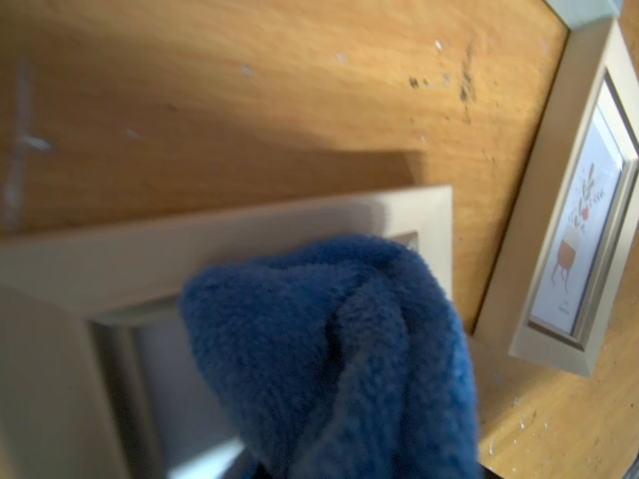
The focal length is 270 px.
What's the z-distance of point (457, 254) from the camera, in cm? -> I'd say 15.2cm.
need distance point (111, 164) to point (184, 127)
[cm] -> roughly 2.2cm
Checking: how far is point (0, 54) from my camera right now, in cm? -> About 6.1cm.
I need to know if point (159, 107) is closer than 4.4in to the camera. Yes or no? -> yes
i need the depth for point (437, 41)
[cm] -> The camera is 12.4cm from point (437, 41).
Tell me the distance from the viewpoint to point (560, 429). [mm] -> Estimated at 265mm.
